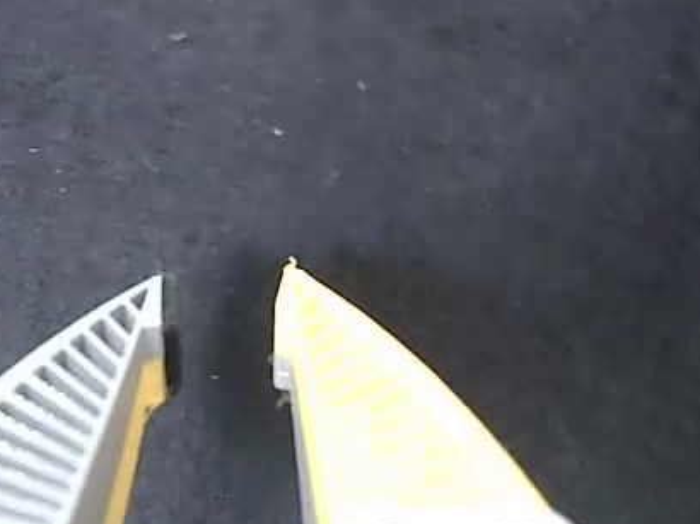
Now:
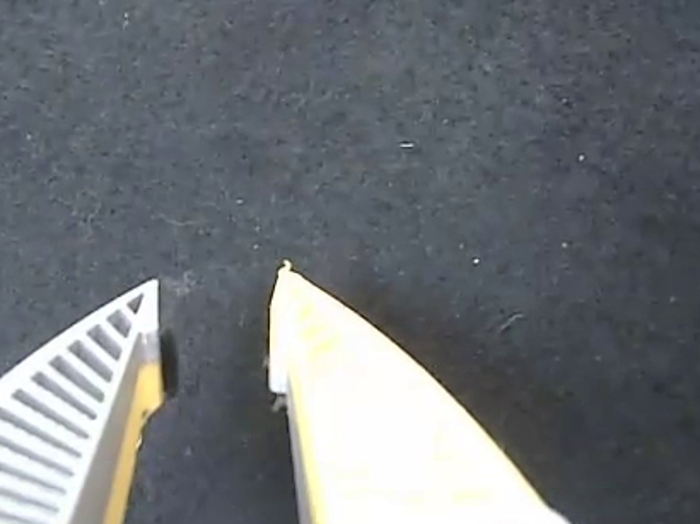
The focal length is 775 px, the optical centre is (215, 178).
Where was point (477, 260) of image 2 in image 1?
[283, 130]
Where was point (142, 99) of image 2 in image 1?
out of view
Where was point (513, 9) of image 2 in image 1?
out of view
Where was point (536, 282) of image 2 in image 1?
[348, 132]
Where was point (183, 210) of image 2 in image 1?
out of view
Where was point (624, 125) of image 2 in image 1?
out of view
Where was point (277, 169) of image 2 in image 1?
[61, 105]
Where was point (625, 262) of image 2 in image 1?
[431, 82]
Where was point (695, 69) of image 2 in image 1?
out of view
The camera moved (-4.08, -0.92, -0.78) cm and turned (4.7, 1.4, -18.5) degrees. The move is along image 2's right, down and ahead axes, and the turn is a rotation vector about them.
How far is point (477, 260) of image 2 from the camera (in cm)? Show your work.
Same point in image 1: (283, 130)
Lens distortion: small
Corrected for the turn = (283, 130) rotated by (-4.7, -1.4, 18.5) degrees = (266, 214)
Disparity in x = 266 - 477 = -211 px
Pixels from centre = 266 - 215 = 51 px
Depth = (focal length * move right - pixels from centre * move ahead) / disparity = (775 * (-4.08) - 51 * (-0.78)) / (-211) = (-3162 - (-39.78)) / (-211) = -3122.22 / (-211) = 14.8 cm
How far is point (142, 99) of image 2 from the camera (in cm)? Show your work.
Same point in image 1: out of view, so can't triangulate
Estimated depth ~ 15.8 cm
